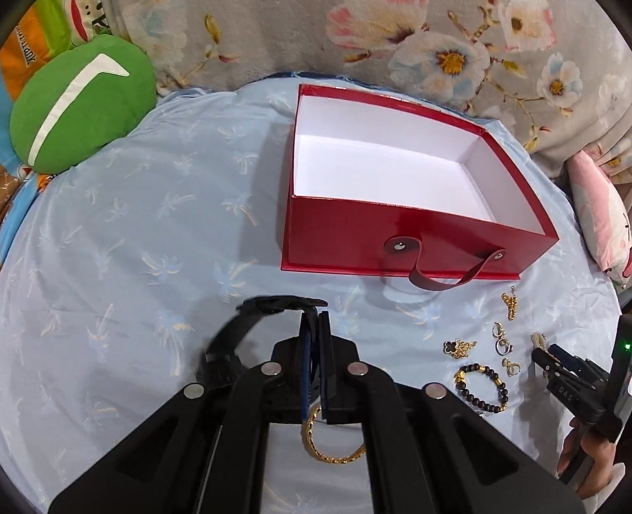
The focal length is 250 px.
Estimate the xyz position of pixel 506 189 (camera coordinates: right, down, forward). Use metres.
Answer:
(0.298, -0.104, 0.300)

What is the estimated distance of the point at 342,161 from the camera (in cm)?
34.4

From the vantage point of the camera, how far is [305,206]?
174 millimetres

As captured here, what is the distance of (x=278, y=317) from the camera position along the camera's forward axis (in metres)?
0.213

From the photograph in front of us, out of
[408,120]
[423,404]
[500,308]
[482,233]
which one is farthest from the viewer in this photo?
[408,120]

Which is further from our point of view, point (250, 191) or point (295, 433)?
point (250, 191)

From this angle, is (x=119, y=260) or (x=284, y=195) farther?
(x=284, y=195)

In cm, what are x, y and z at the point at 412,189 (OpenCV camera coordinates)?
(13.8, -9.6, 33.2)

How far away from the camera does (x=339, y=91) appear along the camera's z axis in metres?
0.306

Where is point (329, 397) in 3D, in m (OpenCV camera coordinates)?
(0.004, 0.044, 0.069)

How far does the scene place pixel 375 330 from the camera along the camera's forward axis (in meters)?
0.216

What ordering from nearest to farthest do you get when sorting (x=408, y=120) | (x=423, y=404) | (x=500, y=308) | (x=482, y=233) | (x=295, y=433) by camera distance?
(x=423, y=404) → (x=295, y=433) → (x=482, y=233) → (x=500, y=308) → (x=408, y=120)

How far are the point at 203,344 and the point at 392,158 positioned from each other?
0.362m

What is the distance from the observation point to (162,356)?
0.574ft

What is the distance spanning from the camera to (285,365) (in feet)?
0.270

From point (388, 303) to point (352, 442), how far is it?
133 mm

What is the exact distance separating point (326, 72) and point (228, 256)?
1.428 ft

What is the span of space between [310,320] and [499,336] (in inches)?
9.82

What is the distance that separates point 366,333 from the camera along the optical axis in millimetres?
213

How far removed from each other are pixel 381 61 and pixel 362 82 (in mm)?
64

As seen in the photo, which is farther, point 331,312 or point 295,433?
point 331,312

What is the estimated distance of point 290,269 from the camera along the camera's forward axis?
239mm

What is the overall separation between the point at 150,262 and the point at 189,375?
12.5 cm
